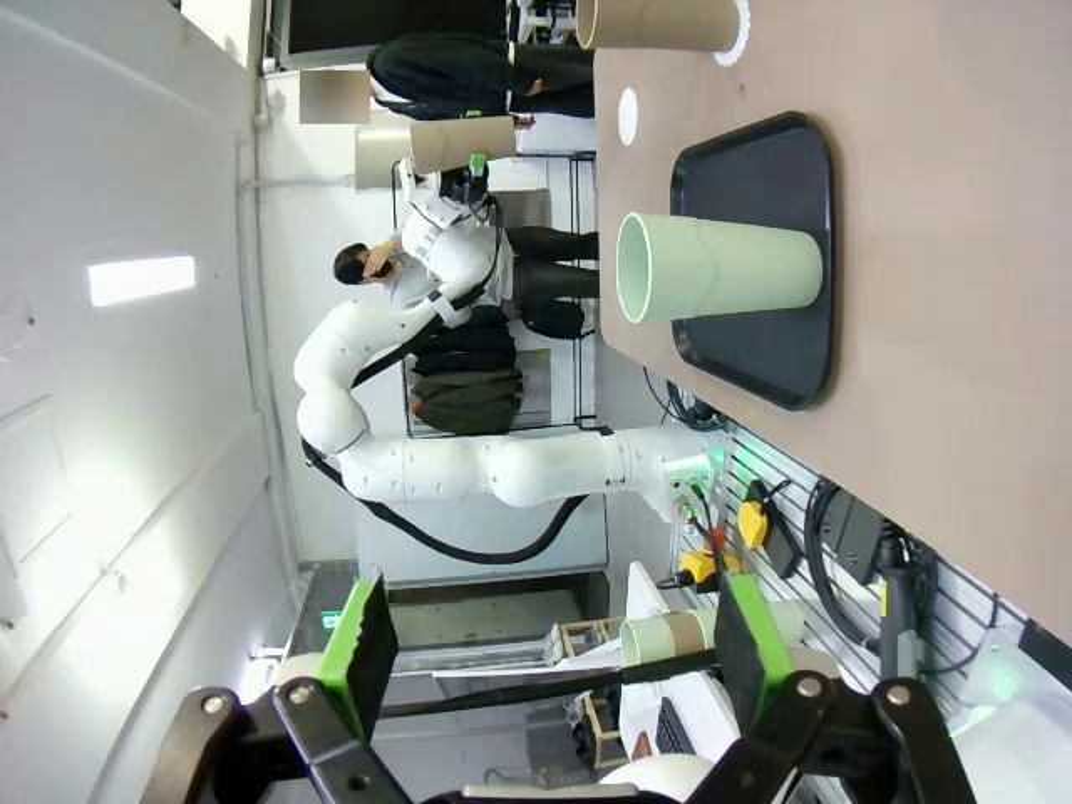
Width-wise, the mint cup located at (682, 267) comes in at 7.3 cm.
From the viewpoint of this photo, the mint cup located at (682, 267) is 42.7 cm away.
